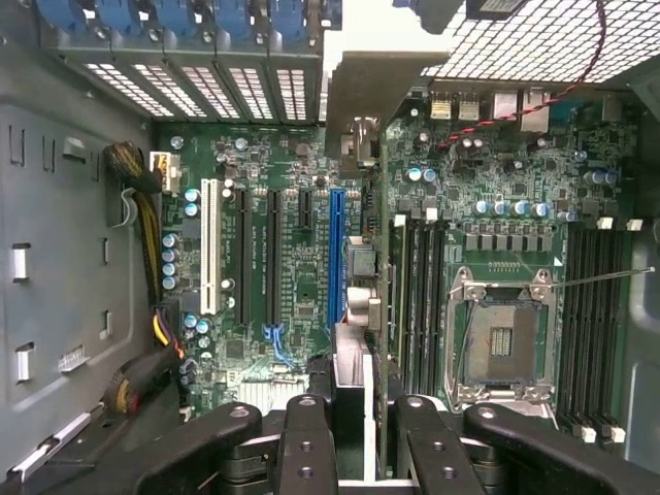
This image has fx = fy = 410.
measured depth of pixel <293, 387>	27.3 centimeters.
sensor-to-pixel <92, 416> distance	19.3 centimeters.
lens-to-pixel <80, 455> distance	16.4 centimeters.
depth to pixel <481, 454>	9.7 centimeters.
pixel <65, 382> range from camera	17.7 centimeters.
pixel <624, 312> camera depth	28.3 centimeters.
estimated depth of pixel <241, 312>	26.8 centimeters.
